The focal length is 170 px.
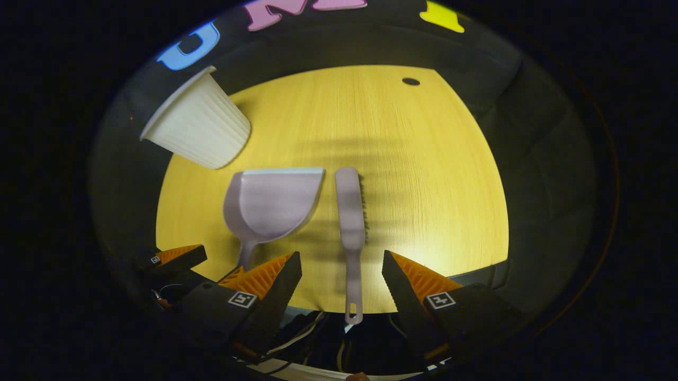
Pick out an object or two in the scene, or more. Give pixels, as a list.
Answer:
- broom (350, 222)

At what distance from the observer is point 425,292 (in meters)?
0.077

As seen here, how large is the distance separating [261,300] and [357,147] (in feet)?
0.792

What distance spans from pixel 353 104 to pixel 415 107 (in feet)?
0.385

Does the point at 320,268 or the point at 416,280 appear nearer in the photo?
the point at 416,280

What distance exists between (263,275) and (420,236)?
0.189 meters

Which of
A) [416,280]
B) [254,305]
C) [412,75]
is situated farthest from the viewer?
[412,75]

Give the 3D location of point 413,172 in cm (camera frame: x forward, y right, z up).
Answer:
(22.2, 10.5, 3.6)

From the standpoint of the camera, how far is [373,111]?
10.29 inches

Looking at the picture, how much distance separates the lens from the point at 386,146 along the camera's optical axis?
239mm

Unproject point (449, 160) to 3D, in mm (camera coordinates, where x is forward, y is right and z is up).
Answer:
(216, 168, 59)

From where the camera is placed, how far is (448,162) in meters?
0.216

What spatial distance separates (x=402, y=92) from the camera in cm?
26.5

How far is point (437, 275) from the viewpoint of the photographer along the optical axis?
0.092 meters

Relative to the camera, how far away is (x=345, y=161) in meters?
0.245

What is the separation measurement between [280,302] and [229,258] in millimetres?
227

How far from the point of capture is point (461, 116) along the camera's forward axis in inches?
9.06

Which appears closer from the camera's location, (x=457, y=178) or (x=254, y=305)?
(x=254, y=305)
